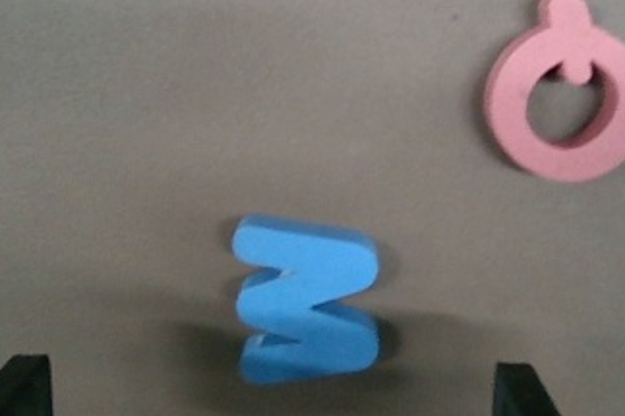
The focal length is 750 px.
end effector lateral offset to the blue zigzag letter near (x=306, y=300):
Right: 0.7 centimetres.
